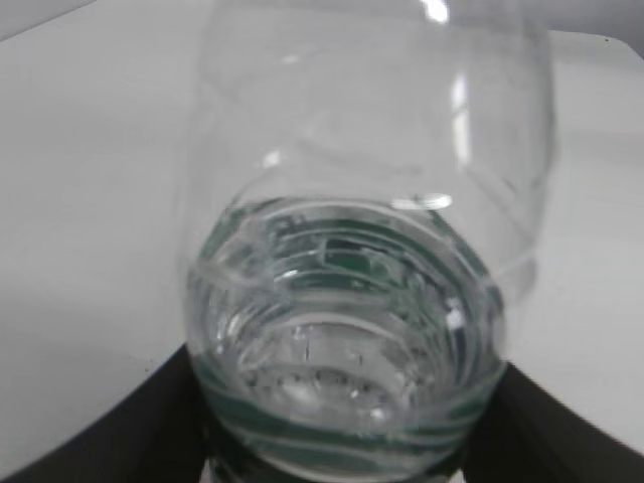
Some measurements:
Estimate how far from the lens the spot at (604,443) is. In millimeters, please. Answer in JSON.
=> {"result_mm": 75}
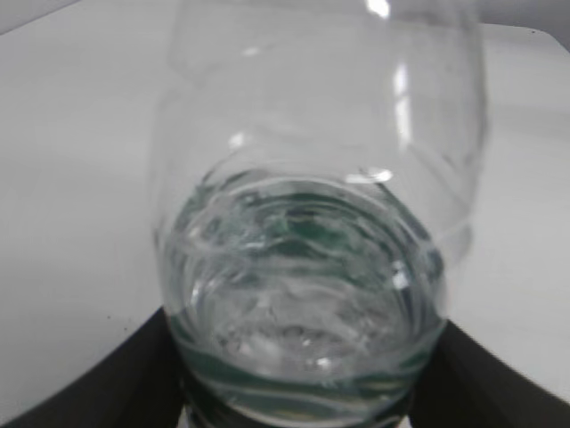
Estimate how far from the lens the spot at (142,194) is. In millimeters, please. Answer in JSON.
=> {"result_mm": 250}
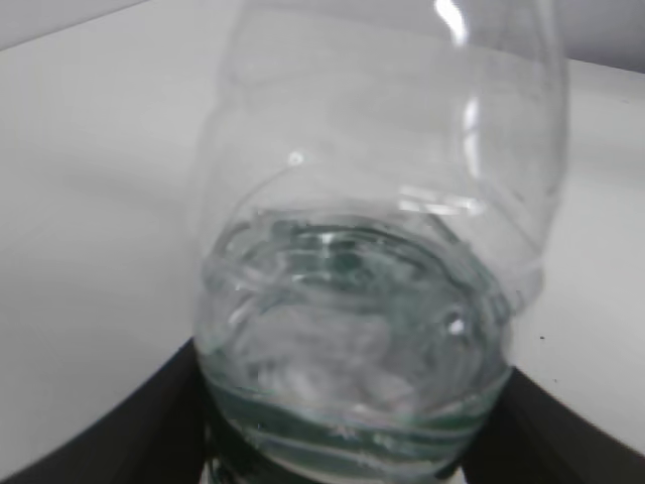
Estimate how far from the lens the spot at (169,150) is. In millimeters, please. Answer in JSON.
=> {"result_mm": 302}
